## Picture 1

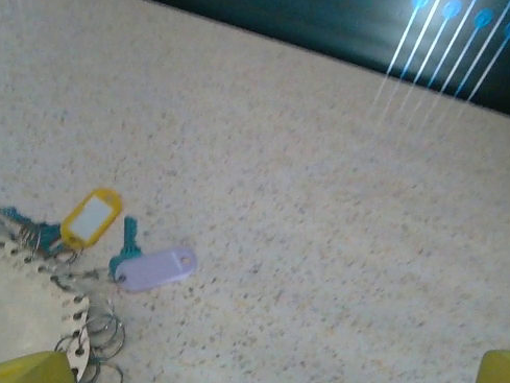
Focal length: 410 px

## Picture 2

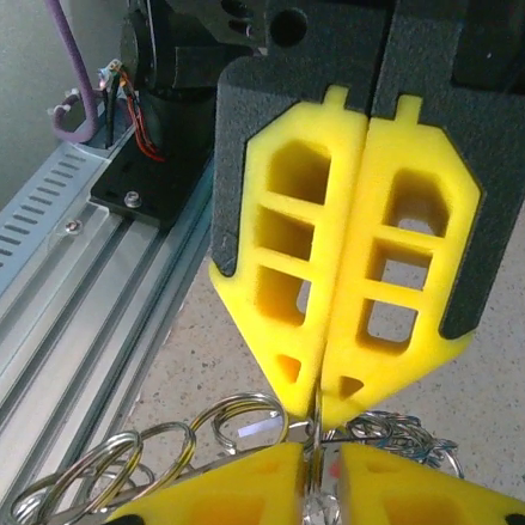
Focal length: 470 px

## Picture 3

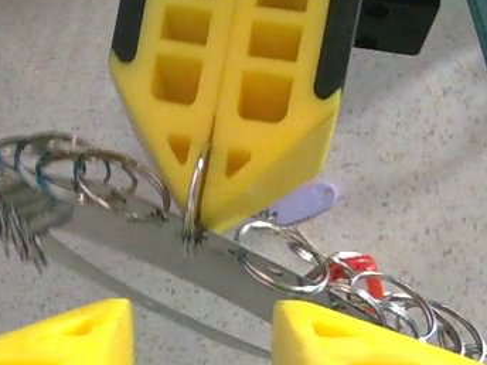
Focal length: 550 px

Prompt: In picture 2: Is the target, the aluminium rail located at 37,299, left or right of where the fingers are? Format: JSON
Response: {"value": "left"}

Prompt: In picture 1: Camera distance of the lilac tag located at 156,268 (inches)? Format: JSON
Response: {"value_in": 9.7}

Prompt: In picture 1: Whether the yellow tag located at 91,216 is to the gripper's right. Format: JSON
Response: {"value": false}

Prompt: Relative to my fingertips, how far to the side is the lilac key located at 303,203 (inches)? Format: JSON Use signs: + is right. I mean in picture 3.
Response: {"right_in": 2.8}

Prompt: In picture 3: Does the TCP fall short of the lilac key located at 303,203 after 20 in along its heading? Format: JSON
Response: {"value": false}

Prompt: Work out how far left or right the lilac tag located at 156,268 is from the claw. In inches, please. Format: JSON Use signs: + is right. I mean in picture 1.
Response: {"right_in": -2.7}

